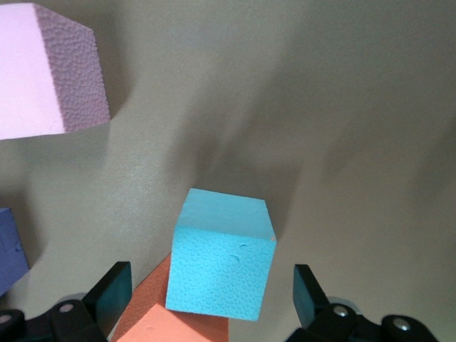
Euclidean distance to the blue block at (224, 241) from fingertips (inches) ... 1.0
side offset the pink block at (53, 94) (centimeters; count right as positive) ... -7.8
